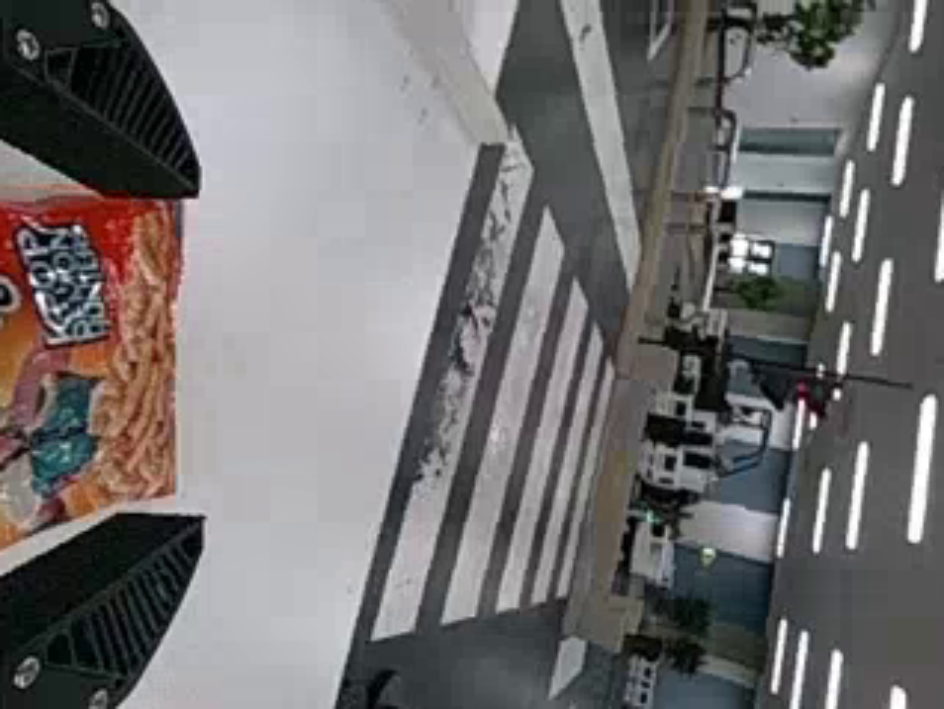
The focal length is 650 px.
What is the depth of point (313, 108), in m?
0.475
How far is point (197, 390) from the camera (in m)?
0.416
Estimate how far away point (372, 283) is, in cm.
59.0
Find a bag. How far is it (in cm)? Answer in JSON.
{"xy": [48, 357], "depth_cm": 26.6}
